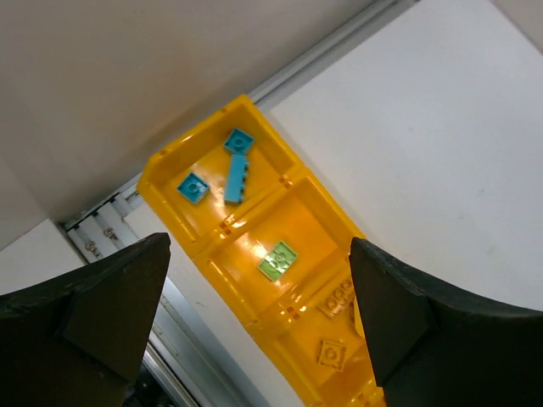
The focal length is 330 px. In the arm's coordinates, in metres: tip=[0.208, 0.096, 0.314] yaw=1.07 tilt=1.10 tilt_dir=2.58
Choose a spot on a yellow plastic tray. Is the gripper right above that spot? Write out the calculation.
Yellow plastic tray: pixel (299, 317)
Spot straight below the gripper: (241, 266)
Gap right in the picture ≈ 0.063 m
Gap up in the picture ≈ -0.058 m
Picture right, in the arm's axes = (cos(yaw), sin(yaw)) = (cos(1.07), sin(1.07)) = (0.480, 0.877)
Picture up, in the arm's axes = (-sin(yaw), cos(yaw)) = (-0.877, 0.480)
Move = gap right × picture right + gap up × picture up = 0.063 × (0.480, 0.877) + (-0.058) × (-0.877, 0.480) = (0.081, 0.027) m
Goal = tip + move = (0.208, 0.096) + (0.081, 0.027) = (0.289, 0.123) m
Distance to move = √(0.081² + 0.027²) = 0.085 m
Lined up (within 0.02 m)? 0.085 ≥ 0.02, so no
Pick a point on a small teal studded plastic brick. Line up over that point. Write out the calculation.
Small teal studded plastic brick: pixel (193, 188)
Spot straight below the gripper: (241, 266)
Gap right in the picture ≈ -0.067 m
Gap up in the picture ≈ 0.100 m
Picture right, in the arm's axes = (cos(yaw), sin(yaw)) = (cos(1.07), sin(1.07)) = (0.480, 0.877)
Picture up, in the arm's axes = (-sin(yaw), cos(yaw)) = (-0.877, 0.480)
Move = gap right × picture right + gap up × picture up = -0.067 × (0.480, 0.877) + 0.100 × (-0.877, 0.480) = (-0.120, -0.011) m
Goal = tip + move = (0.208, 0.096) + (-0.120, -0.011) = (0.088, 0.085) m
Distance to move = √((-0.120)² + (-0.011)²) = 0.121 m
Lined up to begin with (within 0.02 m)? 0.121 ≥ 0.02, so no
